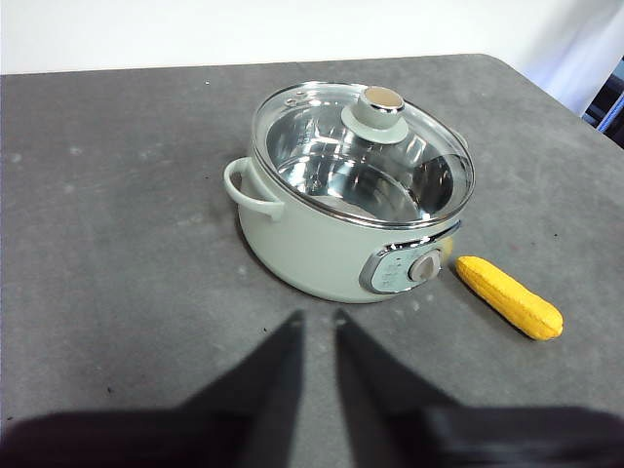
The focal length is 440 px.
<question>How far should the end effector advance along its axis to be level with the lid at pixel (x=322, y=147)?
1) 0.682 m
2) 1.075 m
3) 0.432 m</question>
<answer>3</answer>
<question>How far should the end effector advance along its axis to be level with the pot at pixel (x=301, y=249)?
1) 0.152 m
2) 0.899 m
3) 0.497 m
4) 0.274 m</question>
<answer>4</answer>
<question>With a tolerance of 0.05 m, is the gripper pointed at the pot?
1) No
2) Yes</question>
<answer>1</answer>
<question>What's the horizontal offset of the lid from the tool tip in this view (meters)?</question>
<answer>0.004 m to the right</answer>
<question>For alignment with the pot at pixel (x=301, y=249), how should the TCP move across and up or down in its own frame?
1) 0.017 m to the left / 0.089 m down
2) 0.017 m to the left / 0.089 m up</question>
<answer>1</answer>
